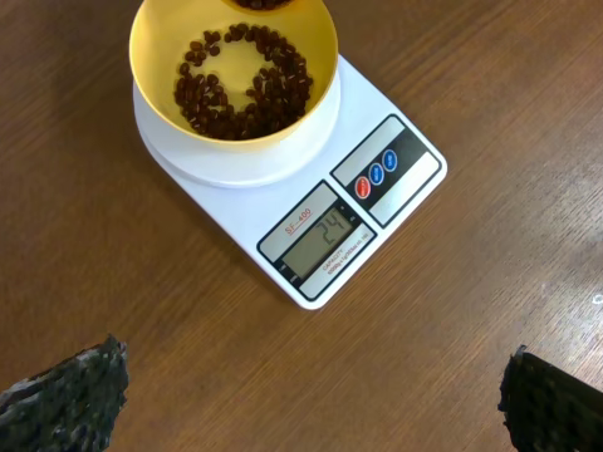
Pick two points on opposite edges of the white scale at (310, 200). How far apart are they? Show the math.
True size ≈ 15.1 cm
Edges: (210, 215), (355, 70)
Apparent size = √((355 − 210)² + (215 − 70)²) = 205 px
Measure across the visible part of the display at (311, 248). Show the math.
True size ≈ 5.2 cm
Edges: (291, 269), (343, 217)
Apparent size = √((343 − 291)² + (269 − 217)²) = 74 px
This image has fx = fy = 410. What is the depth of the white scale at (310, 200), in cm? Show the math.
Depth = focal length × true size / apparent size = 410 × 15.1 / 205 = 30.2 cm
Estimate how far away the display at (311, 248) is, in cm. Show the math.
Depth = focal length × true size / apparent size = 410 × 5.2 / 74 = 28.8 cm
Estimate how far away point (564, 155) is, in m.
0.330
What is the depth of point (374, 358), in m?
0.292
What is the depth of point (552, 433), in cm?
8.1
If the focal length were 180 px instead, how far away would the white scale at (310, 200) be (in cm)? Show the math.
Depth = focal length × true size / apparent size = 180 × 15.1 / 205 = 13.3 cm
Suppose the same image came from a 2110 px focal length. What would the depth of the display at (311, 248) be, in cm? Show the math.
Depth = focal length × true size / apparent size = 2110 × 5.2 / 74 = 148.3 cm
